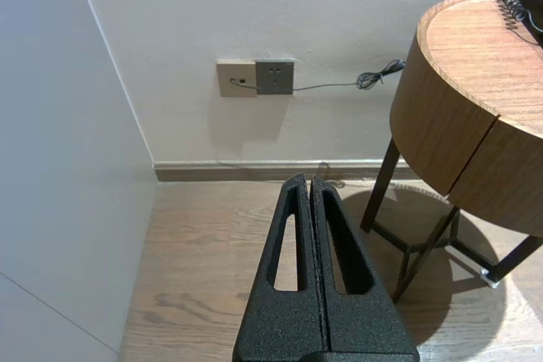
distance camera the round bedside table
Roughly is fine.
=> About 448 millimetres.
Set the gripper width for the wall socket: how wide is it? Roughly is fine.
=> About 87 millimetres.
